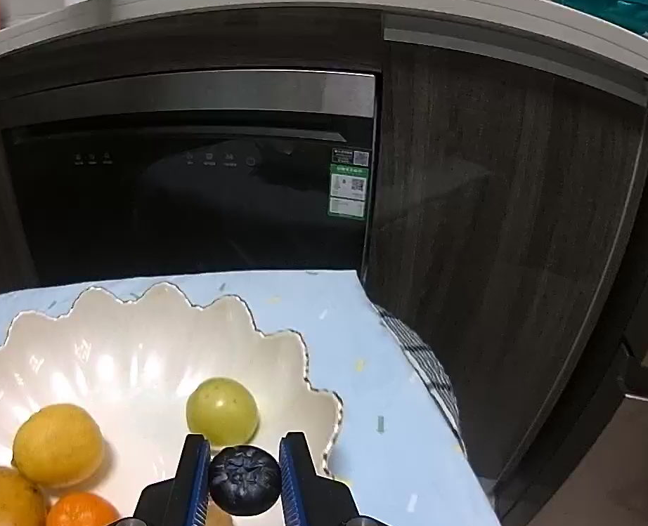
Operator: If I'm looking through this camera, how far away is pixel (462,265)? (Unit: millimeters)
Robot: About 521 mm.
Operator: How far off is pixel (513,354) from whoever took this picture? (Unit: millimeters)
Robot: About 560 mm.
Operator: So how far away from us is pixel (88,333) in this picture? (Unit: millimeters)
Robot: About 303 mm.
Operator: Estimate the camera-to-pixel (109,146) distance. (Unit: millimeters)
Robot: About 535 mm.
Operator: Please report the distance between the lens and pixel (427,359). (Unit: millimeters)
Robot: About 375 mm.
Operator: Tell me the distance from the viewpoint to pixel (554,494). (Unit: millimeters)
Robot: About 505 mm.
